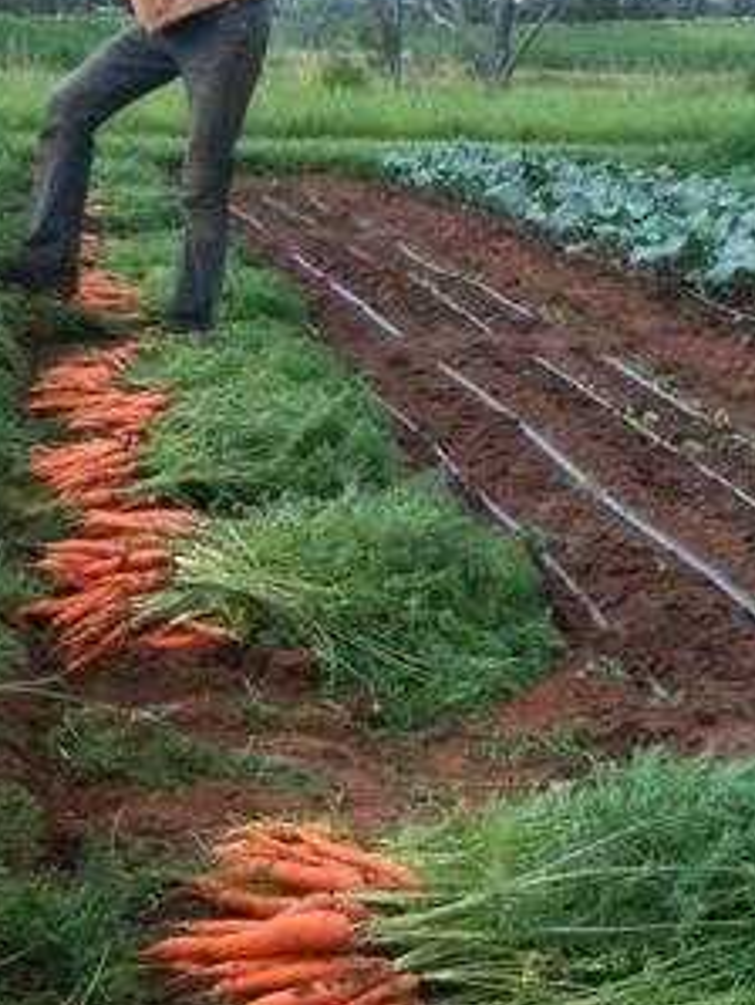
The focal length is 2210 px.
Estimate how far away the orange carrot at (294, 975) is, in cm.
418.8
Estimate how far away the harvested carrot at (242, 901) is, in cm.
445.3
